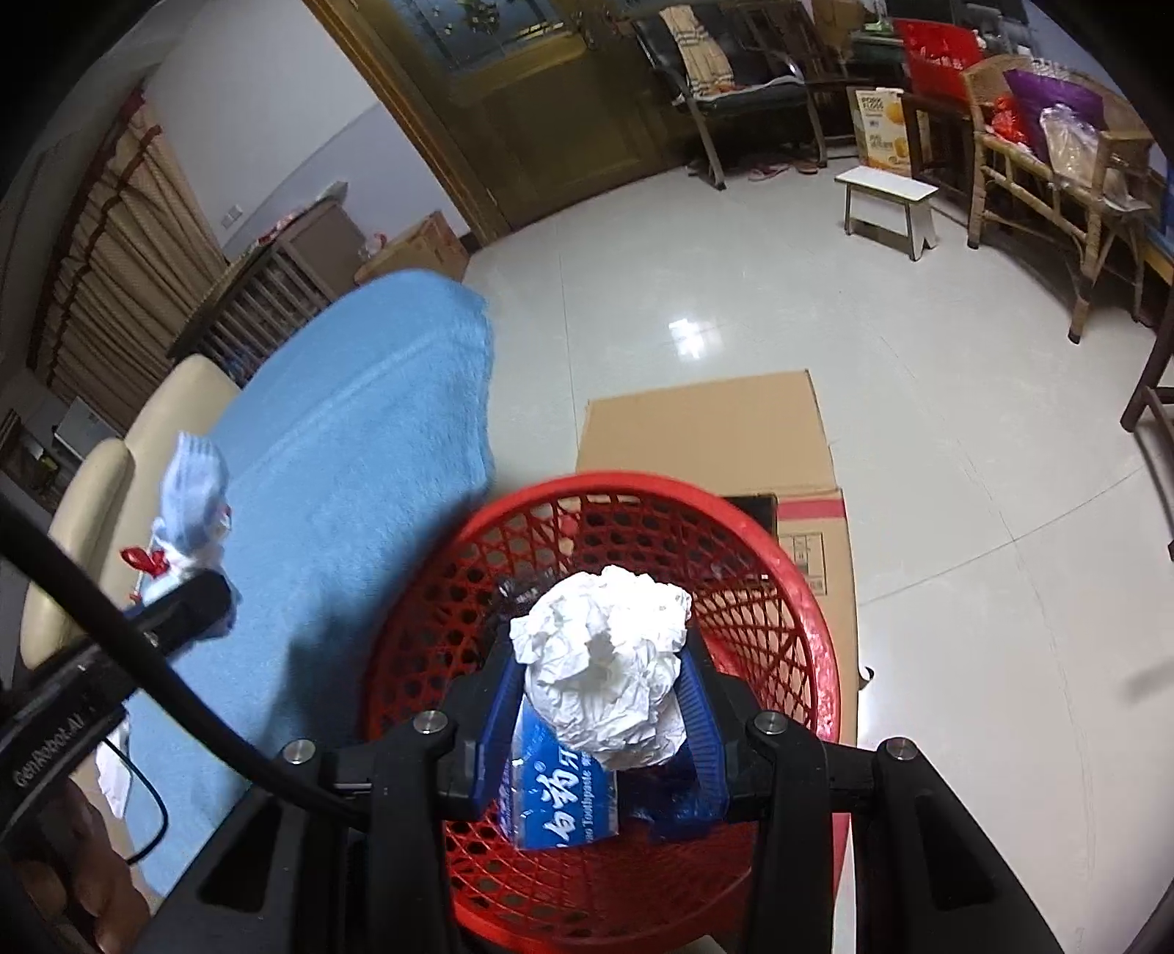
the tissue seen at [596, 647] measured width = 3.8 cm
nearest to cam (the red basket seen at [625, 892]|the small white stool) = The red basket
sensor-to-tissue seen at [596, 647] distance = 10.4 cm
